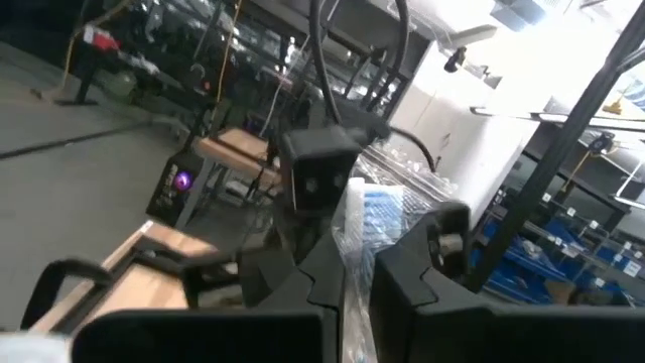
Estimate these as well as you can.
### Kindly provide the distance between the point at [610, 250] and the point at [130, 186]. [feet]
Around 20.3 feet.

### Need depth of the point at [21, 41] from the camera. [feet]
Around 12.5 feet.

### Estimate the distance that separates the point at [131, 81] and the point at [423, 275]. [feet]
Around 16.5 feet.

